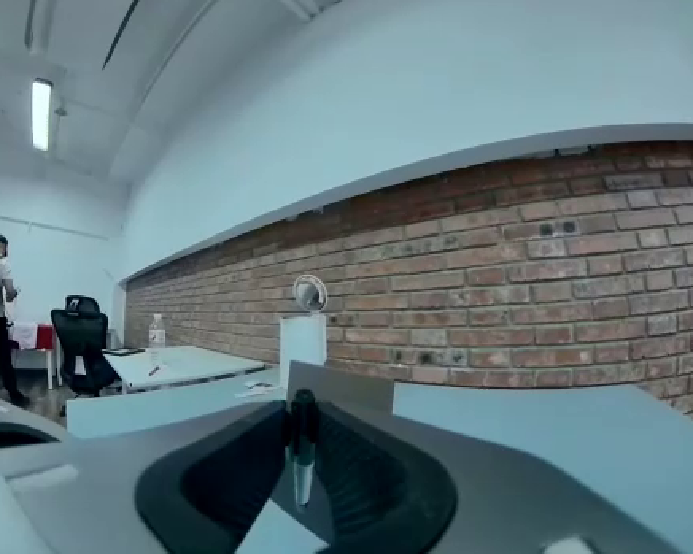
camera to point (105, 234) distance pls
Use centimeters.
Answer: 226.8 centimeters.
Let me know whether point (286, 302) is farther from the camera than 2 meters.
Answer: No.
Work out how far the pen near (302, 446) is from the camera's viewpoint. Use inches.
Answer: 3.9 inches.
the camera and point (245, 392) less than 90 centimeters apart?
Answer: Yes.
